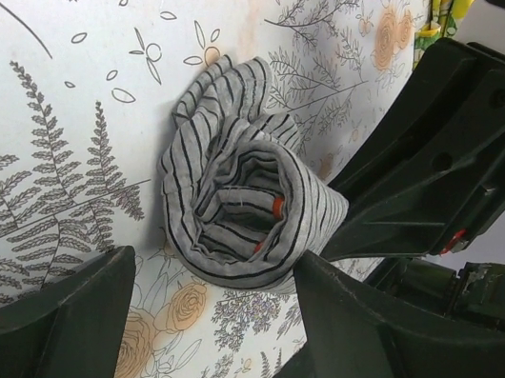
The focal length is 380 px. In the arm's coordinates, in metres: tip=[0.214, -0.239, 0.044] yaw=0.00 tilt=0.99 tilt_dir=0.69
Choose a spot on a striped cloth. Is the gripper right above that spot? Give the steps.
Striped cloth: pixel (246, 207)
Spot straight below the gripper: (212, 256)
Error right in the picture ≈ 0.008 m
Error up in the picture ≈ 0.021 m
Picture right, in the arm's axes = (cos(yaw), sin(yaw)) = (cos(0.00), sin(0.00)) = (1.000, 0.000)
Picture up, in the arm's axes = (-sin(yaw), cos(yaw)) = (0.000, 1.000)
Move = error right · picture right + error up · picture up = 0.008 · (1.000, 0.000) + 0.021 · (0.000, 1.000) = (0.008, 0.021) m
Goal = tip + move = (0.214, -0.239) + (0.008, 0.021) = (0.222, -0.218) m
Distance to move = √(0.008² + 0.021²) = 0.022 m
Lined up (within 0.02 m)? 0.022 ≥ 0.02, so no
